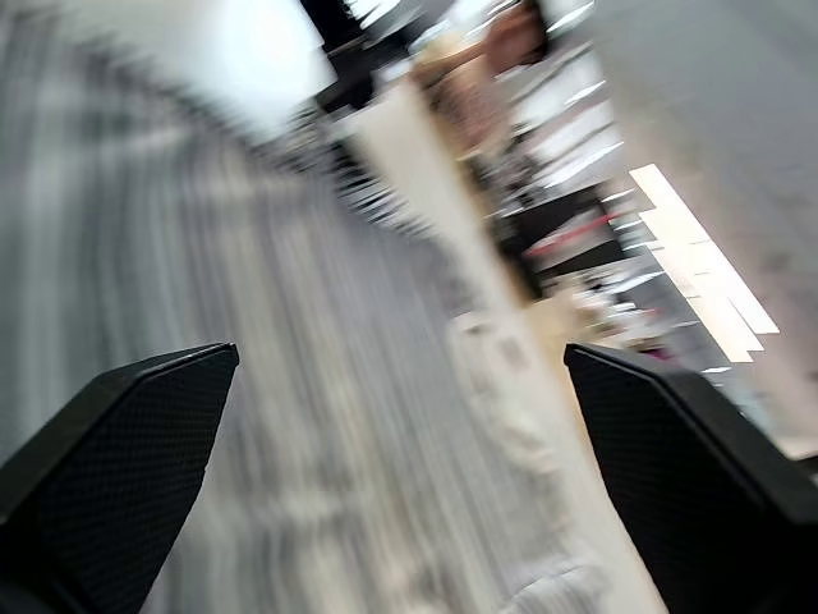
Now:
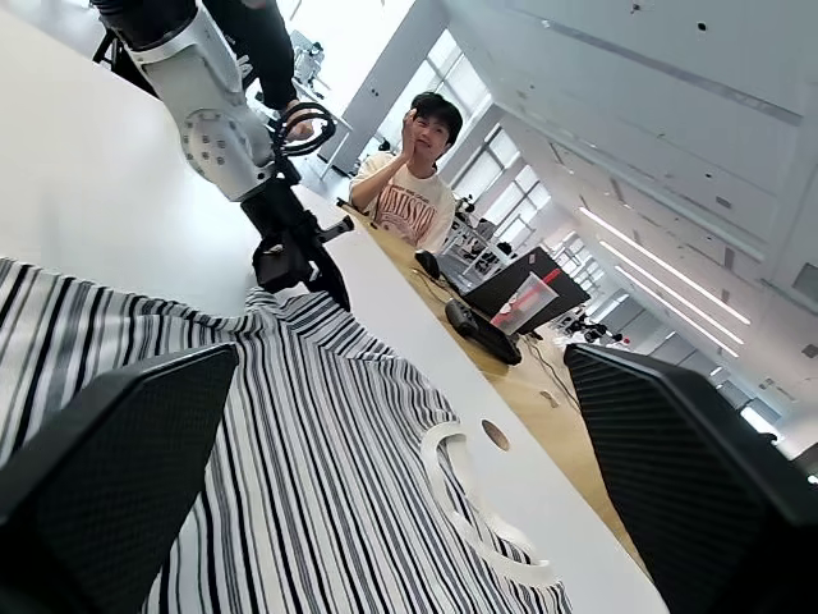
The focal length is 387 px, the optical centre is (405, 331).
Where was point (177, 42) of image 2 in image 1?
out of view
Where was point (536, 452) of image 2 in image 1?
[546, 380]
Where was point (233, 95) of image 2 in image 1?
out of view
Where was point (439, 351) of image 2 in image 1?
[475, 257]
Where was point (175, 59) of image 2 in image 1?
out of view
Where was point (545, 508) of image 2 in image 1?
[544, 430]
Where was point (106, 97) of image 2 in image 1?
out of view
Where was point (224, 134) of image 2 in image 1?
out of view
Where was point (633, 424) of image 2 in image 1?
on the gripper
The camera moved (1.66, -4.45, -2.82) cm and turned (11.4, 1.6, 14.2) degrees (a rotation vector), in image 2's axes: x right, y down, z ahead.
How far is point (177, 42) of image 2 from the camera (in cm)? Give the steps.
Match in image 1: out of view, so can't triangulate
Estimated depth ~ 26.1 cm
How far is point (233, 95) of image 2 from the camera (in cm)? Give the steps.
Match in image 1: out of view, so can't triangulate
Estimated depth ~ 30.0 cm
